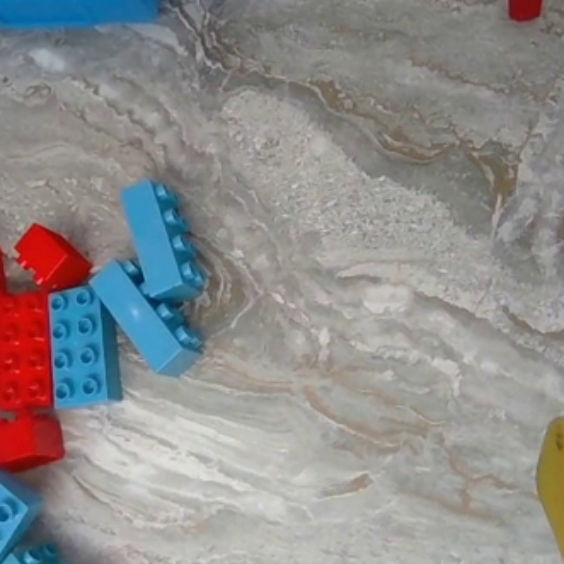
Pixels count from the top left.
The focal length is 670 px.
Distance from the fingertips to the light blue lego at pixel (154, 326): 248 mm.
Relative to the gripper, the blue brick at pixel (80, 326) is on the left.
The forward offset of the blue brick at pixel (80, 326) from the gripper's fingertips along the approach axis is 230 mm.
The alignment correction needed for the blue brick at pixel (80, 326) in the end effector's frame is 69 mm left and 143 mm down.
